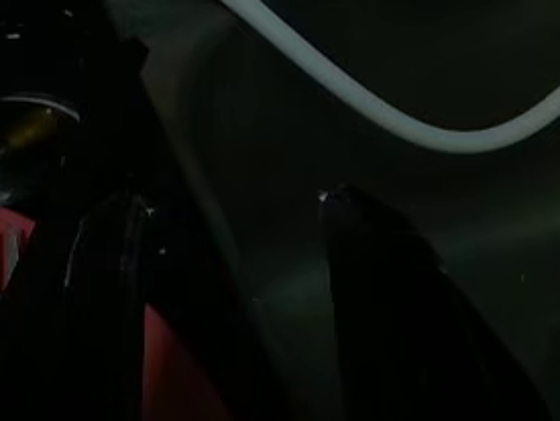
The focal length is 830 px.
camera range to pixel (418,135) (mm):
366
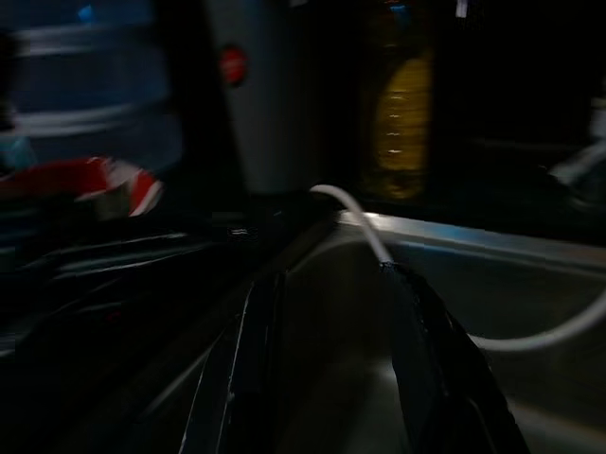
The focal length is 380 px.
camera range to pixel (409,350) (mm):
80
